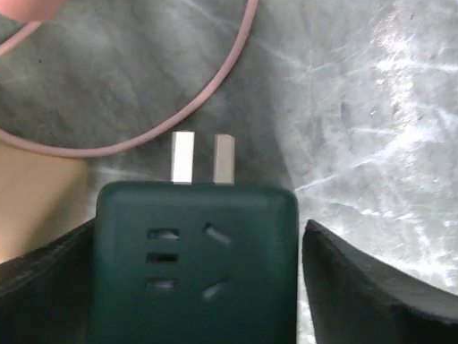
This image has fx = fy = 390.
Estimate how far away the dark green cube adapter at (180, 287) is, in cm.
10.8
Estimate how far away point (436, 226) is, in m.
0.160
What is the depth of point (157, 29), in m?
0.127
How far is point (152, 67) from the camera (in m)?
0.133
